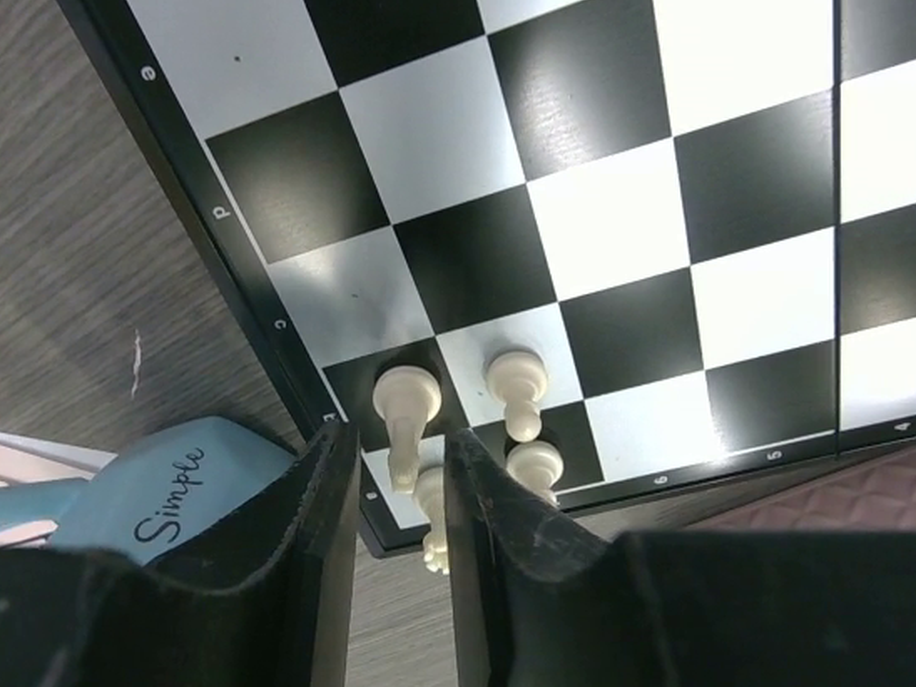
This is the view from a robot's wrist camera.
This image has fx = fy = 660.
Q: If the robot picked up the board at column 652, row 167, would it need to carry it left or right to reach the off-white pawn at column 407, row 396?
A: left
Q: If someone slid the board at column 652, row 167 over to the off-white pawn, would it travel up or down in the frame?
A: down
